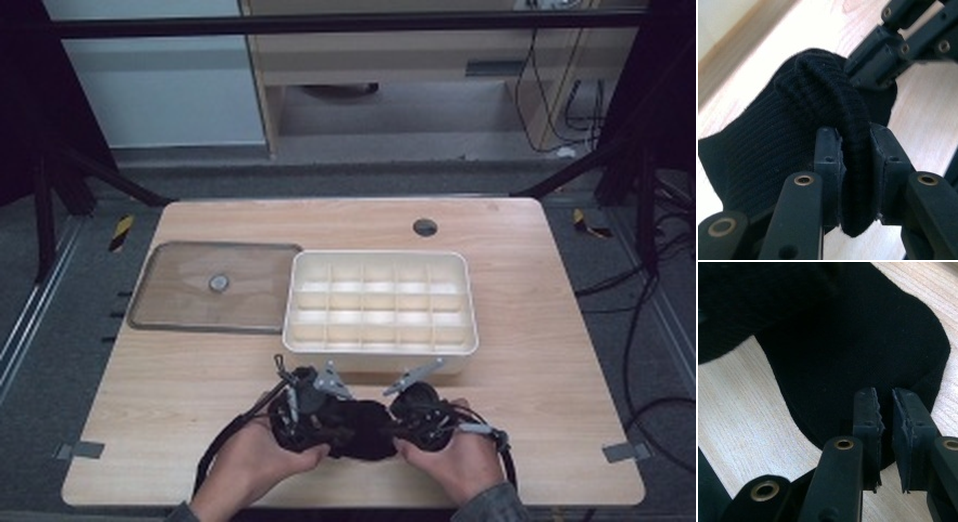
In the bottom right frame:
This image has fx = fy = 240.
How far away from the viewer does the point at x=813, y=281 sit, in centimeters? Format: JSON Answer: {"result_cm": 6.5}
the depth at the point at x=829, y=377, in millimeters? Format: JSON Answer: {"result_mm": 111}
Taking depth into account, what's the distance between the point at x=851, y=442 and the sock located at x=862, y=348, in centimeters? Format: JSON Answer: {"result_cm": 5.3}
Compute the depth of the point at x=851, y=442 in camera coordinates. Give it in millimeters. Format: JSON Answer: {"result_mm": 68}
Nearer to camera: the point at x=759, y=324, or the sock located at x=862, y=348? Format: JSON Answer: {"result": "point at x=759, y=324"}
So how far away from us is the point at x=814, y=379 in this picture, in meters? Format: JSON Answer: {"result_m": 0.115}
